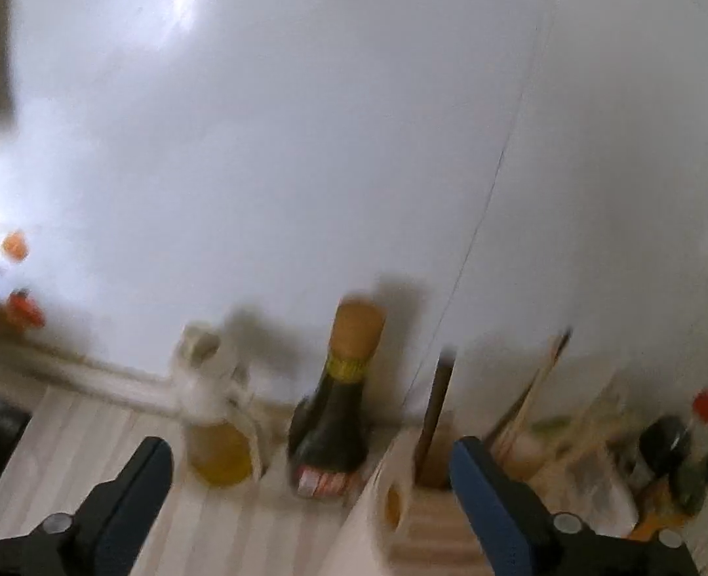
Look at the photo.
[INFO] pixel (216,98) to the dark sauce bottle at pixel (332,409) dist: 232 millimeters
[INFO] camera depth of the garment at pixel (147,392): not found
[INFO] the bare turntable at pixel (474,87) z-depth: not visible
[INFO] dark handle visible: true
